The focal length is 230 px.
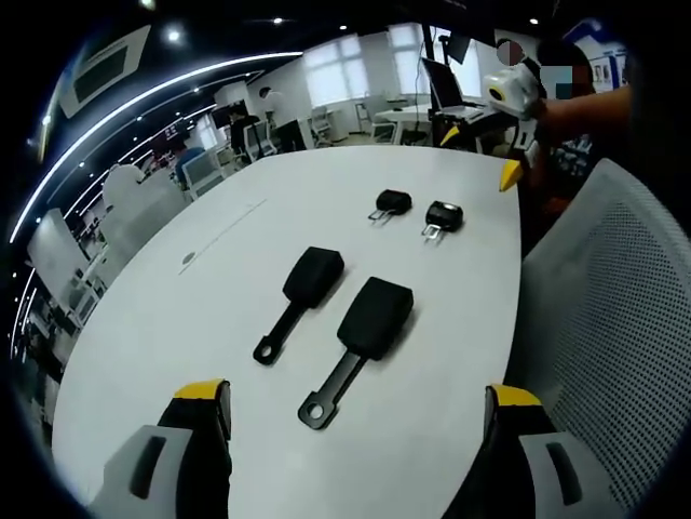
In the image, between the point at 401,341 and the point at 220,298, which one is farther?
the point at 220,298

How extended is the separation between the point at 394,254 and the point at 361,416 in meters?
0.201

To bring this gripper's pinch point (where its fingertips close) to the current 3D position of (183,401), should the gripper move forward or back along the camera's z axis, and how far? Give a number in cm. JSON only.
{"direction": "back", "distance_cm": 5.1}

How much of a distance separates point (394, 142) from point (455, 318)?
2.055m

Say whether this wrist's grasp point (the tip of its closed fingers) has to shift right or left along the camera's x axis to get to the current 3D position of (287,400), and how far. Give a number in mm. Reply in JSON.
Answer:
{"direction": "left", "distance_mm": 66}

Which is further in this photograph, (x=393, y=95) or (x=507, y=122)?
(x=393, y=95)

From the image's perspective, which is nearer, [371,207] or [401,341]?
[401,341]

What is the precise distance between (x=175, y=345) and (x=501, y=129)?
2.002 ft

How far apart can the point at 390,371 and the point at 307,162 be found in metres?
0.703

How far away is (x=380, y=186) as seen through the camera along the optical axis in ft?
1.460

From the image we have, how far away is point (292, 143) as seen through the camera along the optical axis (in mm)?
3065

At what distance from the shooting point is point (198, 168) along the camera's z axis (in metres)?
1.650

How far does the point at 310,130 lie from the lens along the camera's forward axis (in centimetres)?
333.5

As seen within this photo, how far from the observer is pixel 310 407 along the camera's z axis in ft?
0.579

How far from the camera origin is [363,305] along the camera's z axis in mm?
212

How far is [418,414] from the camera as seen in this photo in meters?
0.158

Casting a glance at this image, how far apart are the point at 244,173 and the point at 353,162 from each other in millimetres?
528

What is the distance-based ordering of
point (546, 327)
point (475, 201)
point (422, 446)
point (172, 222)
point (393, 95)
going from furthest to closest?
point (393, 95) > point (172, 222) > point (475, 201) > point (546, 327) > point (422, 446)

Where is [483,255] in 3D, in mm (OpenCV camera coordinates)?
(168, -24, 264)

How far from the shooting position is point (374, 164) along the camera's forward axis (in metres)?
0.548

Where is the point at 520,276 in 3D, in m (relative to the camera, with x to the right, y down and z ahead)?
(0.215, 0.003, 0.238)

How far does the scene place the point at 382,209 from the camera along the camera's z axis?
0.371 metres

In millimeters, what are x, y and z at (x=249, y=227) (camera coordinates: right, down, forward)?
(-218, -97, 438)

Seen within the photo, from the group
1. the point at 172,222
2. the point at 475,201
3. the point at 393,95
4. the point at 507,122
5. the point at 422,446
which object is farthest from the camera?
the point at 393,95

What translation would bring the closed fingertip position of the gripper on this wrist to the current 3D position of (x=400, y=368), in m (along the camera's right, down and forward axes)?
(0.038, 0.027, 0.077)

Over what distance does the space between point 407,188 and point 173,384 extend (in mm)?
514

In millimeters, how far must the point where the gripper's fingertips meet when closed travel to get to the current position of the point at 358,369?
87
